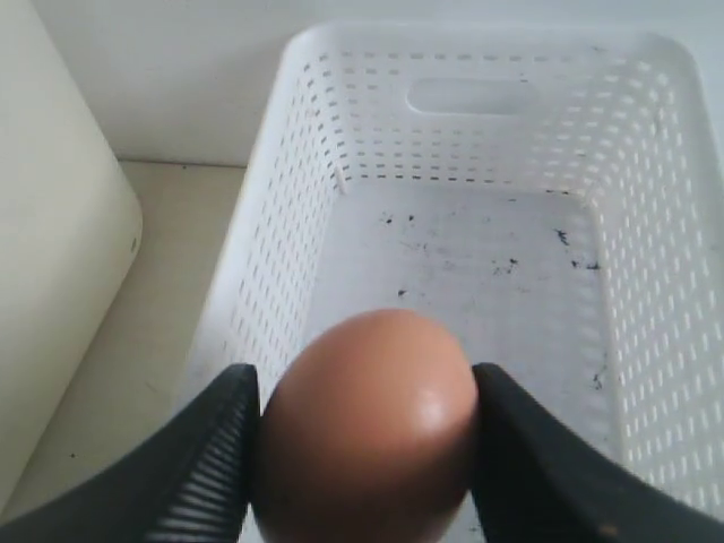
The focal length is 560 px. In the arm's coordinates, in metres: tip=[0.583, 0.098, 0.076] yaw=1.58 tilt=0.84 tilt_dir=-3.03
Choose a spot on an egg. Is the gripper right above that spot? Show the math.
Egg: at (365, 449)
Going straight down, the gripper lands at: (366, 405)
Gap right in the image: about 0.002 m
Gap up in the image: about -0.012 m
Image right, in the arm's axes = (cos(yaw), sin(yaw)) = (cos(1.58), sin(1.58)) = (-0.009, 1.000)
Image up, in the arm's axes = (-sin(yaw), cos(yaw)) = (-1.000, -0.009)
Move = gap right * image right + gap up * image up = 0.002 * (-0.009, 1.000) + (-0.012) * (-1.000, -0.009) = (0.012, 0.002) m
New position = tip + move = (0.583, 0.098) + (0.012, 0.002) = (0.595, 0.100) m
Distance to move = sqrt(0.012^2 + 0.002^2) = 0.012 m
Lined up (within 0.02 m)? 0.012 < 0.02, so yes
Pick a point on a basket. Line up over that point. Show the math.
Basket: at (514, 186)
Going straight down, the gripper lands at: (366, 405)
Gap right in the image: about 0.062 m
Gap up in the image: about 0.127 m
Image right, in the arm's axes = (cos(yaw), sin(yaw)) = (cos(1.58), sin(1.58)) = (-0.009, 1.000)
Image up, in the arm's axes = (-sin(yaw), cos(yaw)) = (-1.000, -0.009)
Move = gap right * image right + gap up * image up = 0.062 * (-0.009, 1.000) + 0.127 * (-1.000, -0.009) = (-0.128, 0.061) m
New position = tip + move = (0.583, 0.098) + (-0.128, 0.061) = (0.455, 0.159) m
Distance to move = sqrt((-0.128)^2 + 0.061^2) = 0.142 m
Lined up to begin with (within 0.02 m)? 0.142 >= 0.02, so no
